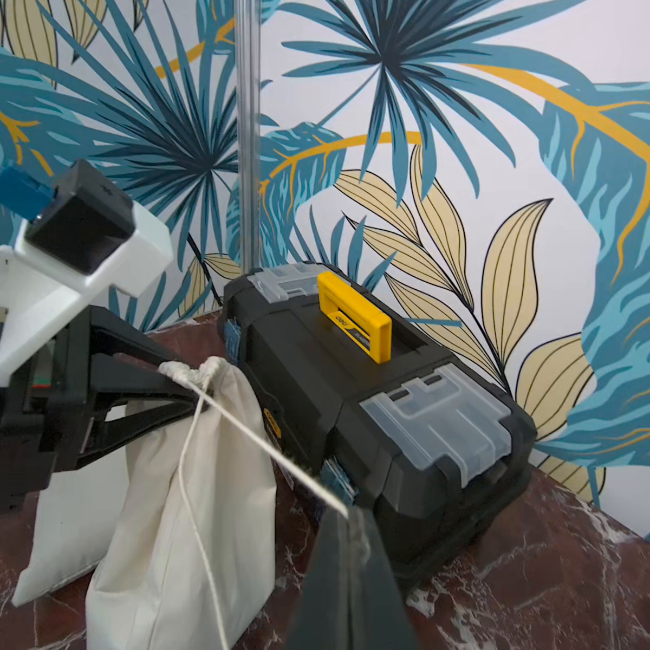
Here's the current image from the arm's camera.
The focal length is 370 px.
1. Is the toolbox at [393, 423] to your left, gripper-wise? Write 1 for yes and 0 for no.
0
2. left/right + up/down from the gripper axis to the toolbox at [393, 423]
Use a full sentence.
The in-plane displacement from the gripper axis to the toolbox at [393, 423] amounts to 0.039 metres right and 0.134 metres down.
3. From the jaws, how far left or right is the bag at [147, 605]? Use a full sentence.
Seen from the wrist camera, the bag at [147, 605] is offset from the fingertips by 0.117 metres left.
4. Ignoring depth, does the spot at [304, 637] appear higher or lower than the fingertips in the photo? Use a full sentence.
In the photo, the spot at [304, 637] appears lower than the fingertips.
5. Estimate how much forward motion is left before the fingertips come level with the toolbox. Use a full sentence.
Only counting the approach direction, the toolbox is forward of the fingertip plane by 0.190 metres.
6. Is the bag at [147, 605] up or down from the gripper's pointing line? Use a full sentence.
In the end effector's frame, pointing straight at the bag at [147, 605] requires the gripper to move down.
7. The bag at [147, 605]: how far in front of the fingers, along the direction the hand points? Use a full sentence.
Ignoring sideways offset, the bag at [147, 605] is ahead of the fingertips along the tool axis by 0.057 metres.
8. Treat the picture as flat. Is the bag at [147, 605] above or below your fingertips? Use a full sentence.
In the picture, the bag at [147, 605] is below the fingertips.
